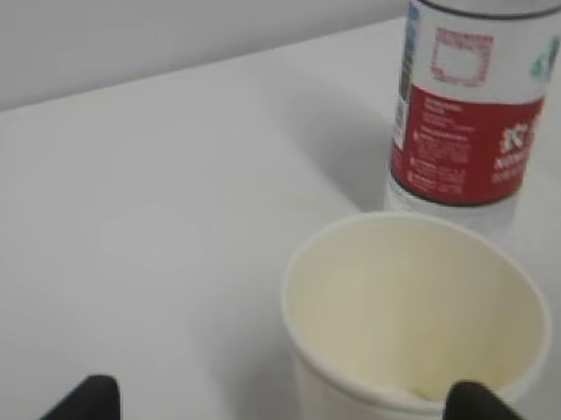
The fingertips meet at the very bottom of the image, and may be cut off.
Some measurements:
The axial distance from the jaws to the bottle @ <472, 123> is 17 cm.
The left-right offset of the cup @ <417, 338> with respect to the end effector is 5 cm right.
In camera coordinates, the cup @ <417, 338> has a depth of 23 cm.
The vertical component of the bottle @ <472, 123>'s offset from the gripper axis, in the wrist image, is 2 cm up.
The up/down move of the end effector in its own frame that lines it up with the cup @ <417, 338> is 4 cm down.
